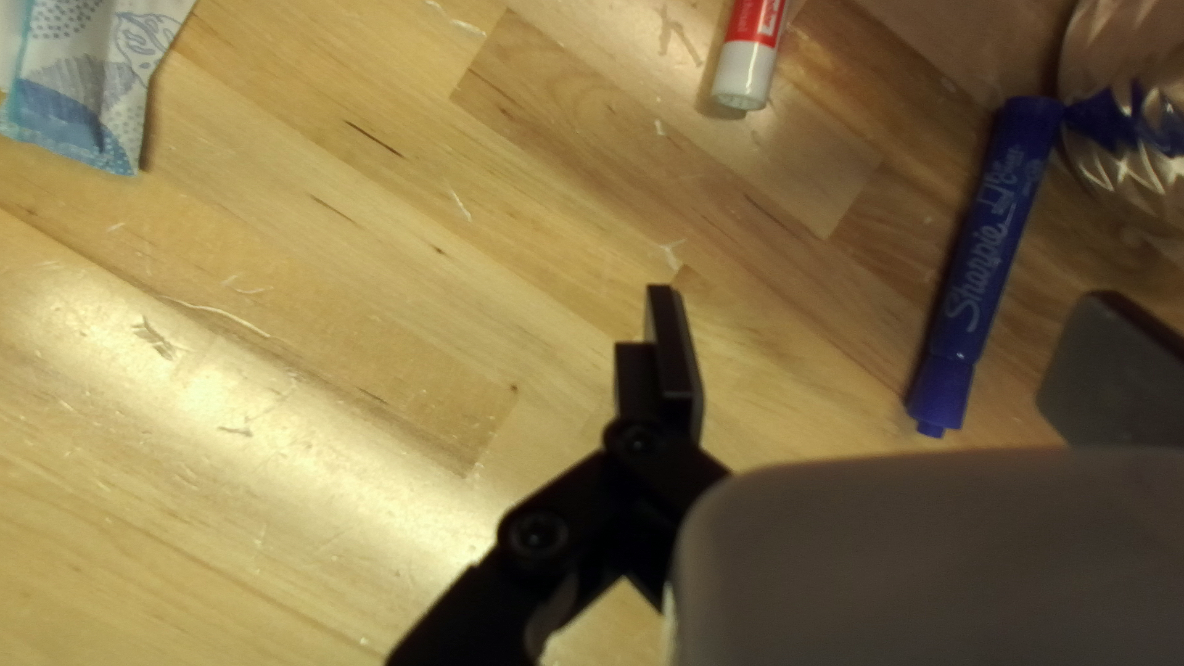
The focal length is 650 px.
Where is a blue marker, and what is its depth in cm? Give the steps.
Pixel: (1025, 132)
Edges: (924, 433), (1037, 96)
Apparent size = √((1037 - 924)² + (433 - 96)²) = 355 px
Actual size ≈ 12.1 cm
Depth = focal length · actual size / apparent size = 650 · 12.1 / 355 = 22.2 cm
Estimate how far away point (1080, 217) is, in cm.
24.2
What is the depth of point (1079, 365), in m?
0.131
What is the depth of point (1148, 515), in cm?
7.1
